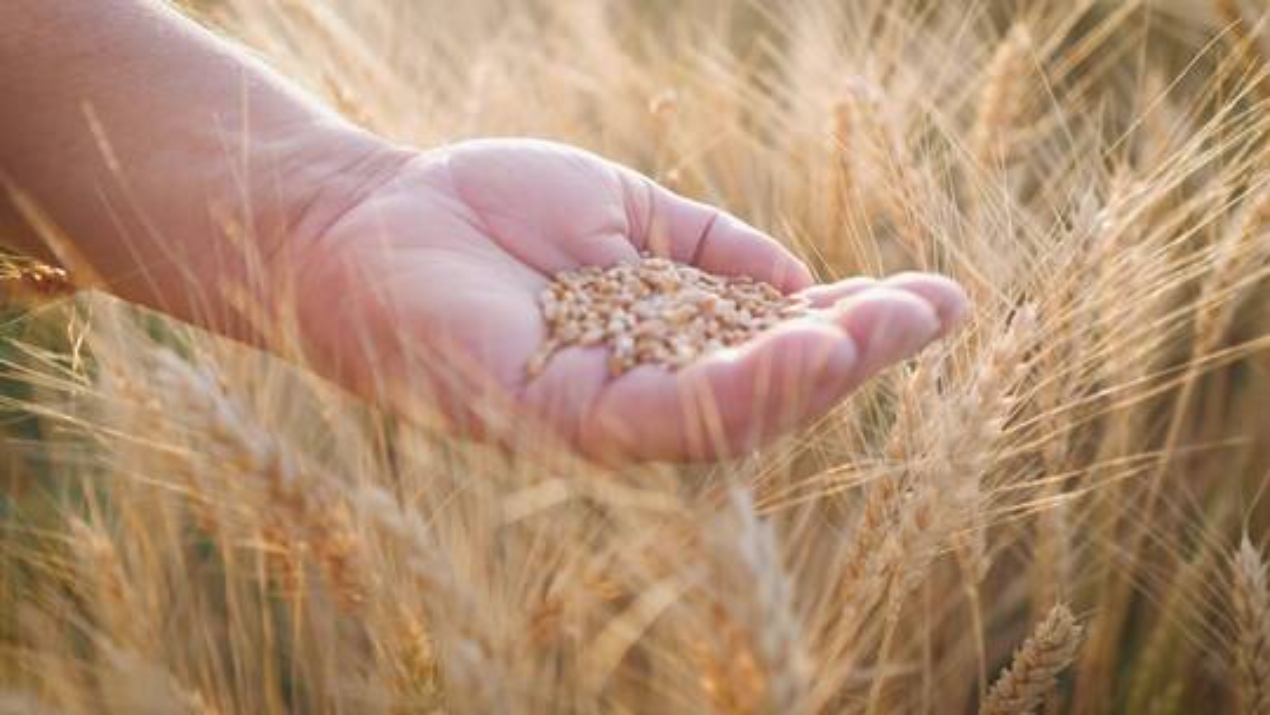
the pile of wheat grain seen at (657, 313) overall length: 6.8 centimetres
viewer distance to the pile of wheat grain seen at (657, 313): 47.6 centimetres
